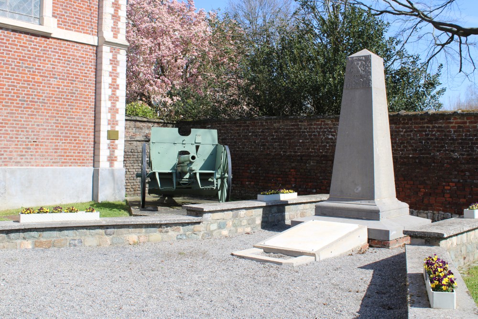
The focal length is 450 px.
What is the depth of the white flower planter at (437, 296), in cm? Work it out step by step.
Edge pixels: (425, 269), (433, 308)
True span ≈ 27.7 cm
Span in the image = sqrt((433 - 425)^2 + (308 - 269)^2) = 40 px
Distance from the camera = focal length * true span / span in the image = 450 * 27.7 / 40 = 311.6 cm
